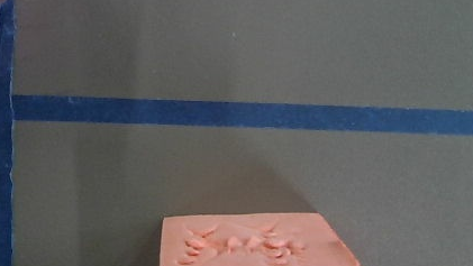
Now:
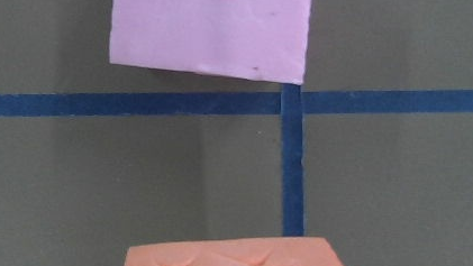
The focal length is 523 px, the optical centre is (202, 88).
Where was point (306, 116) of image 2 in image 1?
[15, 122]
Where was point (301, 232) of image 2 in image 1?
[9, 254]
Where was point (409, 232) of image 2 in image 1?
[133, 258]
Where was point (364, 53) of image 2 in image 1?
[83, 54]
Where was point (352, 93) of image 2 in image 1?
[69, 99]
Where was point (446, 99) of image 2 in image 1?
[177, 110]
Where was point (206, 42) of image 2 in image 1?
out of view
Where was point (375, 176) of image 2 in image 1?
[95, 194]
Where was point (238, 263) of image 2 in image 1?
moved
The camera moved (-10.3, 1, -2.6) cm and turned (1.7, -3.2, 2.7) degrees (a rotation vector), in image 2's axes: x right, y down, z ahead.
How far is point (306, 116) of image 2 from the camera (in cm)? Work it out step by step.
In image 1: (15, 122)
Lens distortion: small
Without the rotation = (15, 122) rotated by (-1.7, 3.2, -2.7) degrees = (49, 145)
Parallax in x = 49 - 306 = -257 px
Pixels from centre = 49 - 202 = -153 px
Depth = (focal length * move right - pixels from centre * move ahead) / parallax = (523 * (-10.3) - (-153) * (-2.6)) / (-257) = (-5386.9 - 397.8) / (-257) = -5784.7 / (-257) = 22.5 cm
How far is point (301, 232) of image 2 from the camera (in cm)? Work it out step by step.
In image 1: (9, 254)
Lens distortion: small
Without the rotation = (9, 254) rotated by (-1.7, 3.2, -2.7) degrees = (48, 276)
Parallax in x = 48 - 301 = -253 px
Pixels from centre = 48 - 202 = -154 px
Depth = (focal length * move right - pixels from centre * move ahead) / parallax = (523 * (-10.3) - (-154) * (-2.6)) / (-253) = (-5386.9 - 400.4) / (-253) = -5787.3 / (-253) = 22.9 cm
